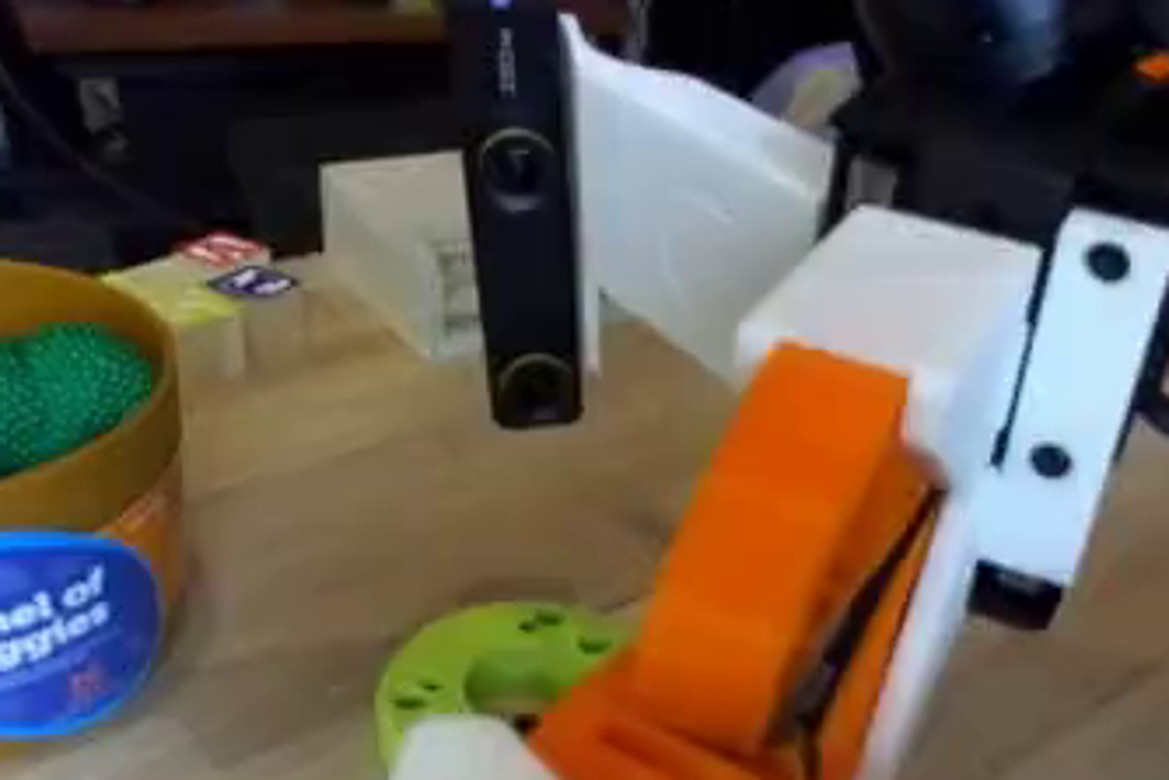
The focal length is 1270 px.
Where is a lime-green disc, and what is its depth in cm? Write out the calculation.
Position in the image: (495, 673)
Endpoints: (374, 703), (626, 619)
Size in the image = sqrt((626 - 374)^2 + (703 - 619)^2) = 266 px
Actual size: about 8.8 cm
Distance = focal length * actual size / size in the image = 1270 * 8.8 / 266 = 42.0 cm
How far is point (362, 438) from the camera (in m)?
0.541
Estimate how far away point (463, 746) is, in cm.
12.5
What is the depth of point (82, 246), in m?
2.251
